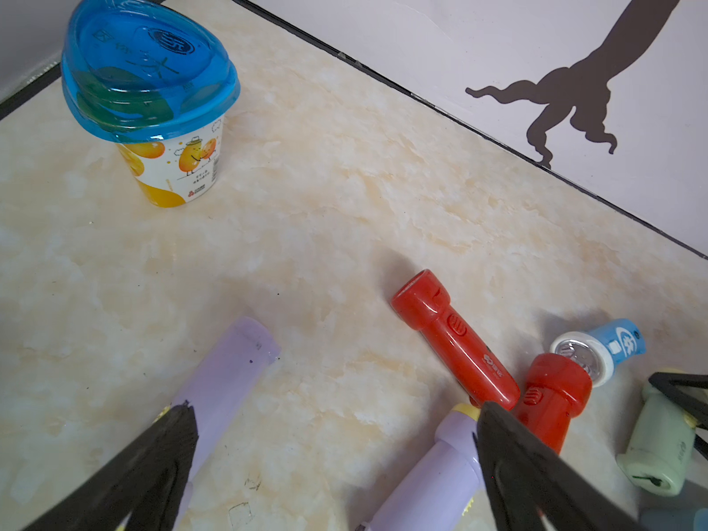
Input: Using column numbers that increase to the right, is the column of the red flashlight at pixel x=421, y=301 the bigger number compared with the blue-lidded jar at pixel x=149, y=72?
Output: Yes
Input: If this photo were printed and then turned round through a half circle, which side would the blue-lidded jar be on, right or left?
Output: Right
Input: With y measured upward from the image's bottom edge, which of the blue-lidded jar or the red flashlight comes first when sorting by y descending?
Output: The blue-lidded jar
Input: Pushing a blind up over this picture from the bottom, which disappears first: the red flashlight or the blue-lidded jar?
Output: The red flashlight
